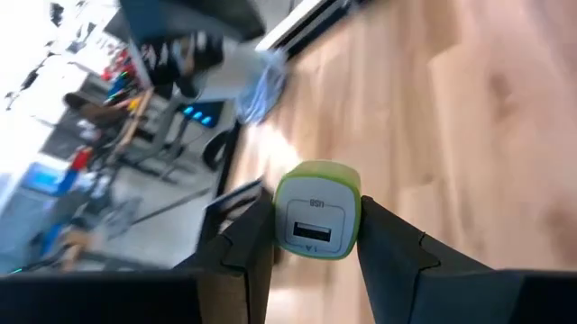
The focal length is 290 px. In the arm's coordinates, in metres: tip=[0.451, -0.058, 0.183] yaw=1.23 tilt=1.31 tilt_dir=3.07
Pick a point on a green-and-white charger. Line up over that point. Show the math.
Green-and-white charger: pixel (317, 196)
Where the gripper would land: (317, 215)
Error right in the image ≈ 0.012 m
Error up in the image ≈ -0.007 m, ignoring height (the point only appears above the landing spot because of the viewpoint)
Image right, in the arm's axes = (cos(yaw), sin(yaw)) = (cos(1.23), sin(1.23)) = (0.334, 0.942)
Image up, in the arm's axes = (-sin(yaw), cos(yaw)) = (-0.942, 0.334)
Move = error right · image right + error up · image up = 0.012 · (0.334, 0.942) + (-0.007) · (-0.942, 0.334) = (0.011, 0.009) m
Goal = tip + move = (0.451, -0.058) + (0.011, 0.009) = (0.462, -0.049) m
Distance to move = √(0.011² + 0.009²) = 0.014 m
Already lined up (within 0.02 m)? 0.014 < 0.02, so yes
